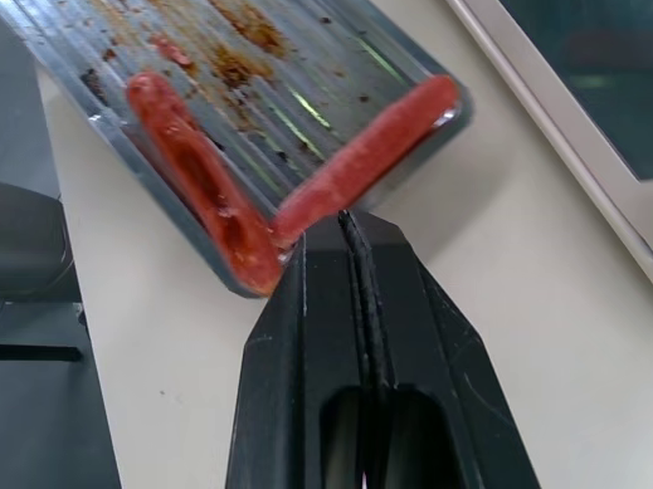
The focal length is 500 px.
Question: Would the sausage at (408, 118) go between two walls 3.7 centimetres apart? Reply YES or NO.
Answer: YES.

